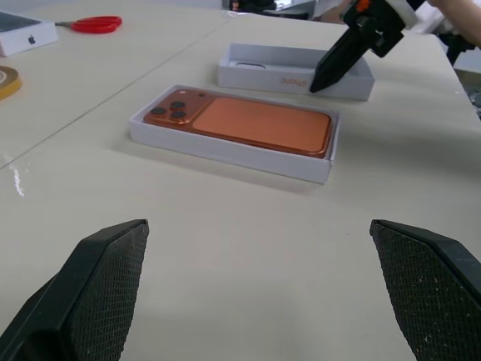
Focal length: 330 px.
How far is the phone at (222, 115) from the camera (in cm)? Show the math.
Real size: about 15.5 cm
Endpoints: (159, 103), (329, 137)
Apparent size = sqrt((329 - 159)^2 + (137 - 103)^2) = 173 px
Depth = focal length * real size / apparent size = 330 * 15.5 / 173 = 29.6 cm
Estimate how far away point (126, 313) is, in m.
0.08
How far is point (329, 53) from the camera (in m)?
0.35
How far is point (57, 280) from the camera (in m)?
0.06
